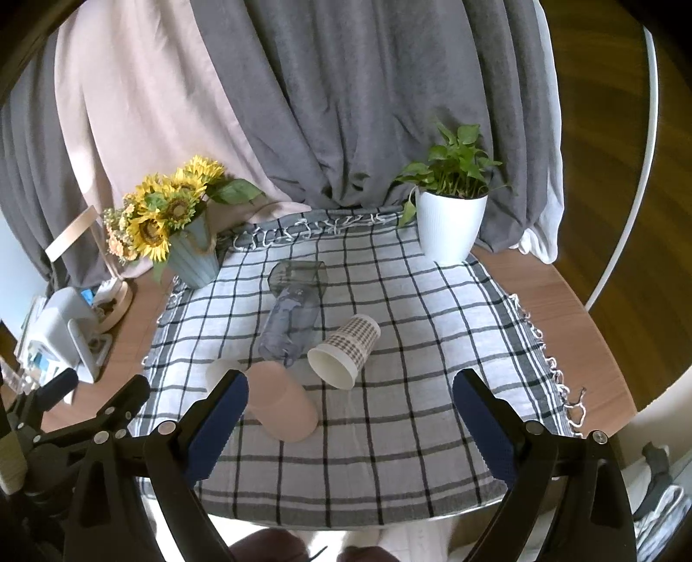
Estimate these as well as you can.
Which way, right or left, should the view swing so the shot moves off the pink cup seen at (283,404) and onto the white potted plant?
Right.

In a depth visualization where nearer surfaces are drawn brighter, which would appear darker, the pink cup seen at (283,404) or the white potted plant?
The white potted plant.

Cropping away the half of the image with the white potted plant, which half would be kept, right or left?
Left.

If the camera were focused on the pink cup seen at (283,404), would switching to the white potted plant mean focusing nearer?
No.

